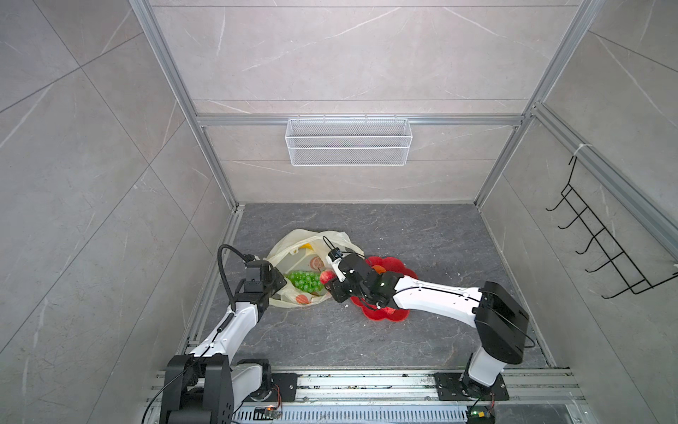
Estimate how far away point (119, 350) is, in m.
0.652
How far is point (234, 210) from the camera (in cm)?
126.0
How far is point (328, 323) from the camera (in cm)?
87.3
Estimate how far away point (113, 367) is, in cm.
63.5
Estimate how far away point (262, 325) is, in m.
0.881
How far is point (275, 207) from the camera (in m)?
1.211
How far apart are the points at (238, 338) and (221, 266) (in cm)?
19.6
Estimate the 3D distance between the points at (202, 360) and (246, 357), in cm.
42.1
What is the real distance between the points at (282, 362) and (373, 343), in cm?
29.2
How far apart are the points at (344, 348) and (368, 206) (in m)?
0.634
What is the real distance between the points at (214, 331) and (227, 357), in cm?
9.3
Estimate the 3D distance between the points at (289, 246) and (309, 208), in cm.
35.7
